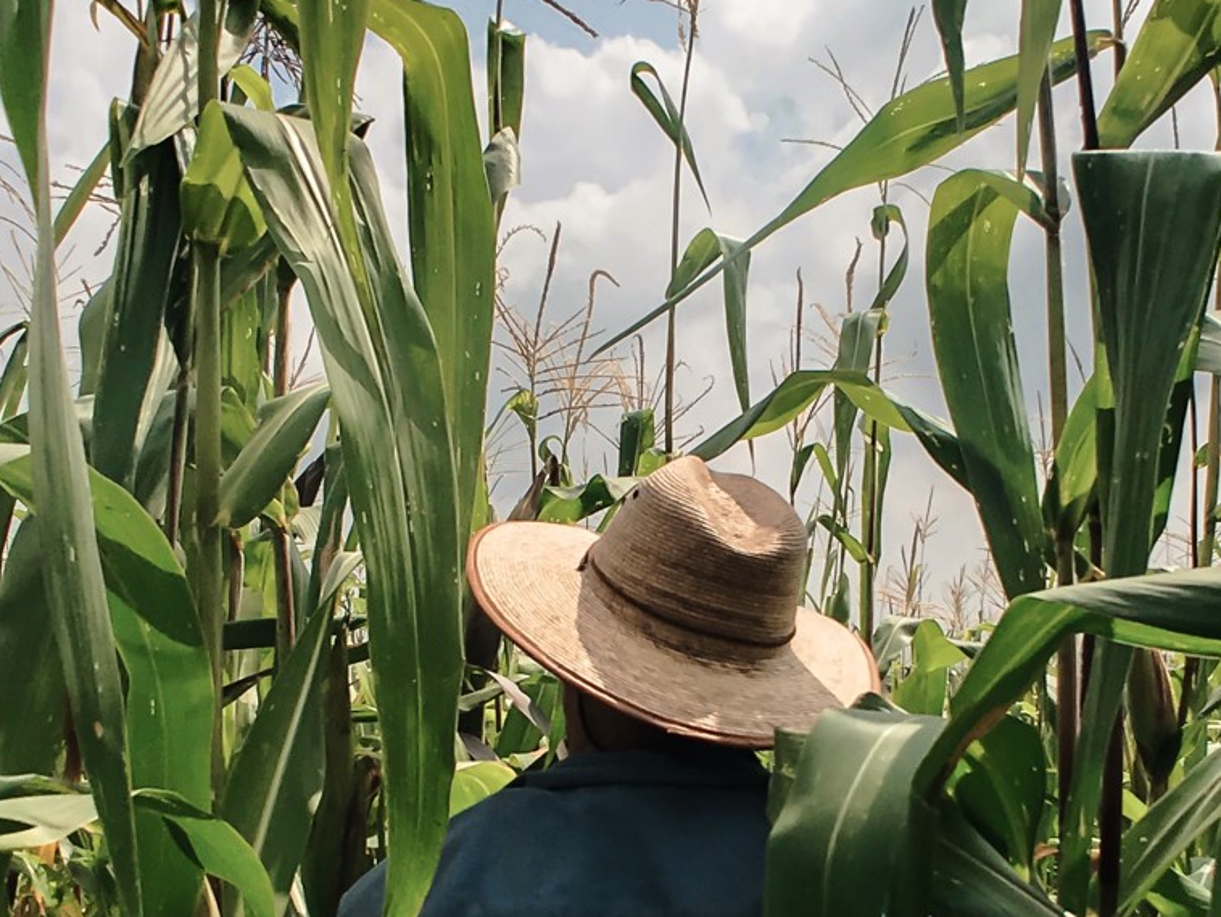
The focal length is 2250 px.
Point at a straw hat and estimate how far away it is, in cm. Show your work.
Position in the image: (675, 606)
Opposite edges: (471, 547), (875, 666)
Size in pixels = √((875 − 471)² + (666 − 547)²) = 421 px
Physical size ≈ 35.7 cm
Distance = focal length × physical size / size in pixels = 2250 × 35.7 / 421 = 190.8 cm
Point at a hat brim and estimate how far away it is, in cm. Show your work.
Position in the image: (651, 666)
Opposite edges: (466, 576), (840, 706)
Size in pixels = √((840 − 466)² + (706 − 576)²) = 396 px
Physical size ≈ 33.6 cm
Distance = focal length × physical size / size in pixels = 2250 × 33.6 / 396 = 190.9 cm
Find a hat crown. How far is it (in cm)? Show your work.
Position in the image: (707, 553)
Opposite edges: (614, 516), (799, 593)
Size in pixels = √((799 − 614)² + (593 − 516)²) = 200 px
Physical size ≈ 17.1 cm
Distance = focal length × physical size / size in pixels = 2250 × 17.1 / 200 = 192.4 cm
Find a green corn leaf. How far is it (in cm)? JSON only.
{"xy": [384, 484], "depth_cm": 141.1}
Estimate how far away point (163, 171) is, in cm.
179.1
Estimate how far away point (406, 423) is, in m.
1.453
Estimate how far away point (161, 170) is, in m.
1.790
